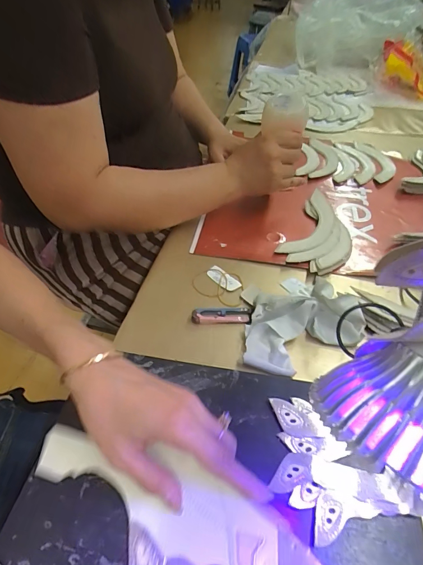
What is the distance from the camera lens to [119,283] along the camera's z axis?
56.1 cm

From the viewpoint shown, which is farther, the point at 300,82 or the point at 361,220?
the point at 300,82

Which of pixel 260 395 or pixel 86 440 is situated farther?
pixel 260 395

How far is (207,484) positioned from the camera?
9.52 inches

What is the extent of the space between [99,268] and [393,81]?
0.967 meters

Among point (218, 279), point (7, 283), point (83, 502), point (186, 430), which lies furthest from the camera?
point (218, 279)

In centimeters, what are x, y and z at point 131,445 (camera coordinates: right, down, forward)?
(-5.5, 11.1, 22.9)

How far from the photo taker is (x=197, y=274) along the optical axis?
454 mm

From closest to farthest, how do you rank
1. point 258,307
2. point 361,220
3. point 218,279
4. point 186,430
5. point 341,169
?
point 186,430 < point 258,307 < point 218,279 < point 361,220 < point 341,169

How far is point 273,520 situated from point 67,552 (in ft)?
0.487

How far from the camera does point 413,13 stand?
3.144 feet

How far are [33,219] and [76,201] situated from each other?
0.187 metres

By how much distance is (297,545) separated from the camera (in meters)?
0.216

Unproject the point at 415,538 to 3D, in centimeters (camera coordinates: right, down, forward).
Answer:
(15.1, 18.9, 24.7)

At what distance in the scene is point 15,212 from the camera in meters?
0.558

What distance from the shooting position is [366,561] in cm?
23.6

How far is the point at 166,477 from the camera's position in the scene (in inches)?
9.38

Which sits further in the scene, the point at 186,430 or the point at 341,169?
the point at 341,169

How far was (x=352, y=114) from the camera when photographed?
0.827 metres

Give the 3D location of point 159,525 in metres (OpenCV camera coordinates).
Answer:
(-0.038, 0.176, 0.242)

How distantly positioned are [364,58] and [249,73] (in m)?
0.405

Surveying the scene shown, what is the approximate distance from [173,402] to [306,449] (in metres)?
0.132

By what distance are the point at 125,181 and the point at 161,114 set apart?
0.165m
